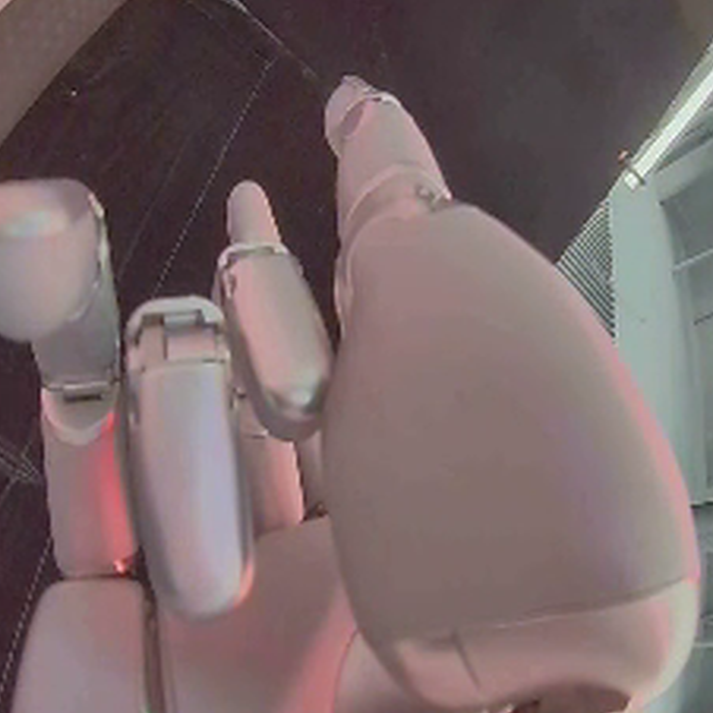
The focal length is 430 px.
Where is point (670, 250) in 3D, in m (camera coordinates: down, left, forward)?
(-0.544, -2.348, 2.599)

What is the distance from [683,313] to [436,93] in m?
2.73

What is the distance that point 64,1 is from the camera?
7.14 inches

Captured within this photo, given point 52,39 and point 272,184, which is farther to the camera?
point 272,184

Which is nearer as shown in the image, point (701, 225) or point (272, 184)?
point (272, 184)

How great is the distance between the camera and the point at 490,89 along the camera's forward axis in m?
0.90

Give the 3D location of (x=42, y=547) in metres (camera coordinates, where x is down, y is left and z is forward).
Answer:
(0.274, 0.516, 0.586)

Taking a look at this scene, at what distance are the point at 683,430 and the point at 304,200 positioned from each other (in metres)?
2.59

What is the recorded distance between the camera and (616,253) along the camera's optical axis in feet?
6.50

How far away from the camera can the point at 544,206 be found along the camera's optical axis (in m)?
1.08

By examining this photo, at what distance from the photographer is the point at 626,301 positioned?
1.95 meters

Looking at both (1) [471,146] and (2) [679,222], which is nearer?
(1) [471,146]

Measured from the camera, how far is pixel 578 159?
38.75 inches

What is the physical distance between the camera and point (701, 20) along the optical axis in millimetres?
719

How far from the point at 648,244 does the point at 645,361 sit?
76.9 centimetres

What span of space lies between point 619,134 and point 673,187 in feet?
8.62

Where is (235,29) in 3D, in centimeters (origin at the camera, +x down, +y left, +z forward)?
(-58.9, 29.0, 82.8)

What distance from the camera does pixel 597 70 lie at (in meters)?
0.84

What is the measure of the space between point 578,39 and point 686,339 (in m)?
2.54

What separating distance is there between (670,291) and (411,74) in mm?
2573

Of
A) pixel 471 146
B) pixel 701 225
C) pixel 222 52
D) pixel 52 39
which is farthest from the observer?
pixel 701 225

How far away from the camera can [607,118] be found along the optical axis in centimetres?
90.9

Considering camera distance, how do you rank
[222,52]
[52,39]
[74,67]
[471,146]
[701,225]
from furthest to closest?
1. [701,225]
2. [471,146]
3. [222,52]
4. [74,67]
5. [52,39]
